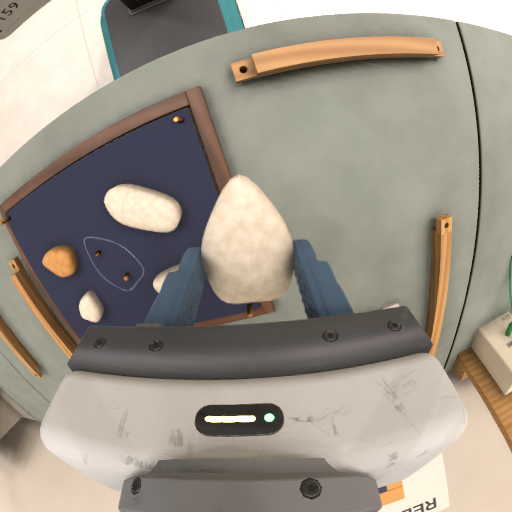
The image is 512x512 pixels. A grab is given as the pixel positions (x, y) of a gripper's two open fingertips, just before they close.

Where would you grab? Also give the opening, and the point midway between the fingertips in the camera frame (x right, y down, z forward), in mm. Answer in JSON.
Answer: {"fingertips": [[54, 238], [67, 279]], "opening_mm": 56, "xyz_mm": [-232, 4, 250]}

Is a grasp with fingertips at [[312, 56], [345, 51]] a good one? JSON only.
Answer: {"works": false, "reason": "too_narrow"}

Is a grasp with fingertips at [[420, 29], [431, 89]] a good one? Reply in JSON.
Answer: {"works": false, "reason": "off_balance"}

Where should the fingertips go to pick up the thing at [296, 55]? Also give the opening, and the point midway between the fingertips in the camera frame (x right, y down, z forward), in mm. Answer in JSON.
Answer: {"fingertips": [[335, 32], [348, 72]], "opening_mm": 41, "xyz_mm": [77, -183, 175]}

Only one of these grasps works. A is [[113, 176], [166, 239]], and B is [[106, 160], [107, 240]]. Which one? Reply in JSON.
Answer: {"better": "A", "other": "slips"}

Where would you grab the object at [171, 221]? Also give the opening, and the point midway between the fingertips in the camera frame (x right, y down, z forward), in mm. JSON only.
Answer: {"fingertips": [[139, 234], [148, 176]], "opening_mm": 60, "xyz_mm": [-106, -46, 228]}

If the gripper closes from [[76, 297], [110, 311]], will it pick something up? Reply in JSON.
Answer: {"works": true}

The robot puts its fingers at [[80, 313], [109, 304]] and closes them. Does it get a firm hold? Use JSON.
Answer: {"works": true}

